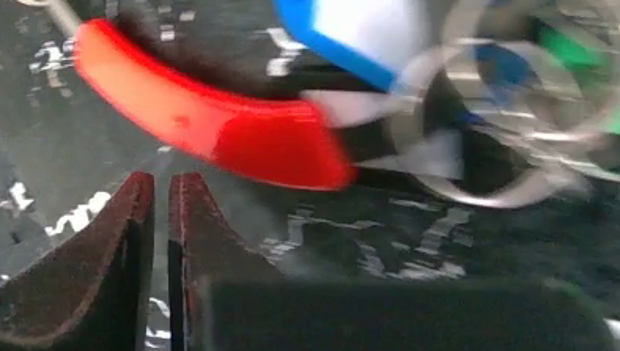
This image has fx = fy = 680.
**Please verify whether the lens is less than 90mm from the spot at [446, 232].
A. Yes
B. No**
B. No

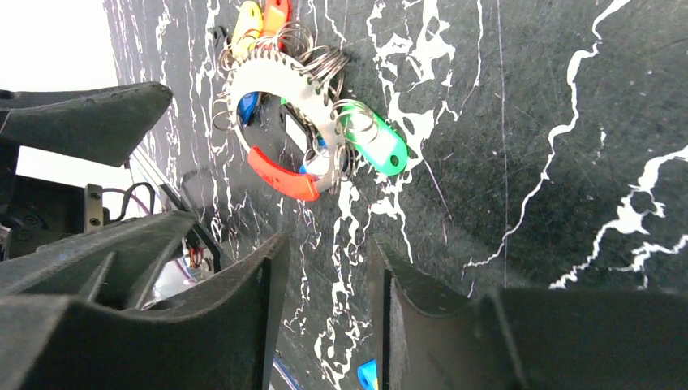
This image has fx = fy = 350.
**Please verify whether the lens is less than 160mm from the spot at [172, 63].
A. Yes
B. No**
B. No

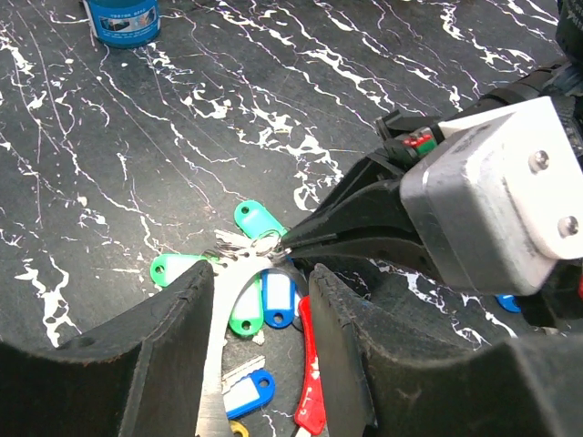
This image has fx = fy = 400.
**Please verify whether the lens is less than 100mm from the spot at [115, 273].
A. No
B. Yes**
A. No

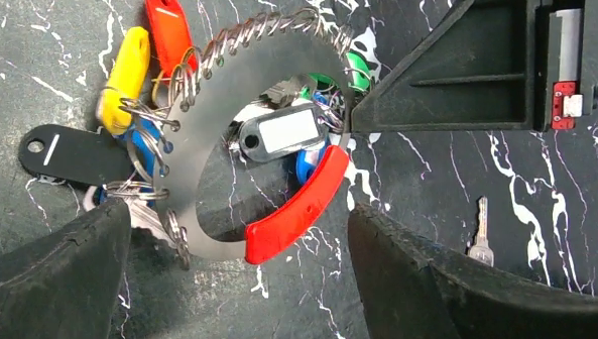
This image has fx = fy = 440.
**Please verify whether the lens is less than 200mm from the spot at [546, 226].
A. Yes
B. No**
B. No

